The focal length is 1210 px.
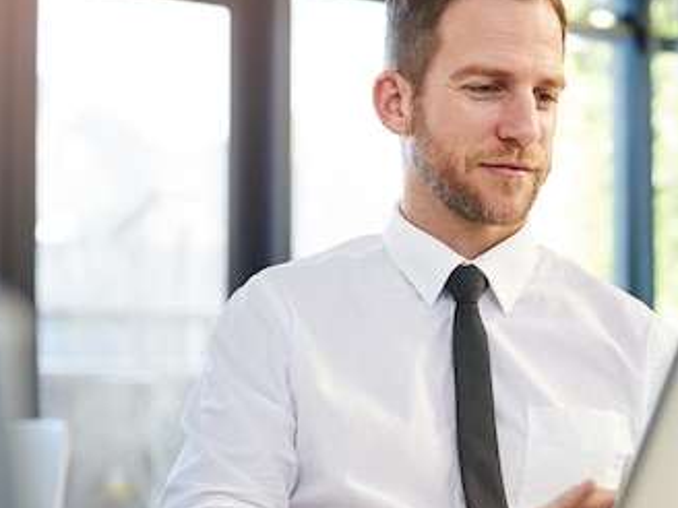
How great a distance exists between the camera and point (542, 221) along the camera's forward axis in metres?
4.37

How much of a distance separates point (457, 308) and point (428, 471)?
8.0 inches

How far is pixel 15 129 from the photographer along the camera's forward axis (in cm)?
398

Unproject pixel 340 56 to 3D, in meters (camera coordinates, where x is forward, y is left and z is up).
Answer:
(4.39, -0.01, 0.70)

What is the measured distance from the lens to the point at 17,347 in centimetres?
55

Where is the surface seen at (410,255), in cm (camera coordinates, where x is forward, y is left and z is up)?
(149, -9, 0)

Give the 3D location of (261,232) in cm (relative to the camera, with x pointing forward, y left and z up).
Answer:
(442, 28, 8)

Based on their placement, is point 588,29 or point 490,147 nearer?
point 490,147

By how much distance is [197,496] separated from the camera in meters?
1.26

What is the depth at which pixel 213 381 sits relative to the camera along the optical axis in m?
1.38

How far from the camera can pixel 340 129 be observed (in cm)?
435

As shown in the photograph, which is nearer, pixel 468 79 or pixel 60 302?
pixel 468 79

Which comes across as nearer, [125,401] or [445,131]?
[445,131]

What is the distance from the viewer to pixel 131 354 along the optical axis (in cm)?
414

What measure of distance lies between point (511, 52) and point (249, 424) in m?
0.55

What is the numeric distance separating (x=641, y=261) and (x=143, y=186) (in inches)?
71.5

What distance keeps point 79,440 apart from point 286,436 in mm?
2807

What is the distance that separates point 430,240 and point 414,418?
24cm

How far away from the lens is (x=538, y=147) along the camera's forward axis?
146 centimetres

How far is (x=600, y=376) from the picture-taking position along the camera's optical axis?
1442mm

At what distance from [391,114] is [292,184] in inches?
108
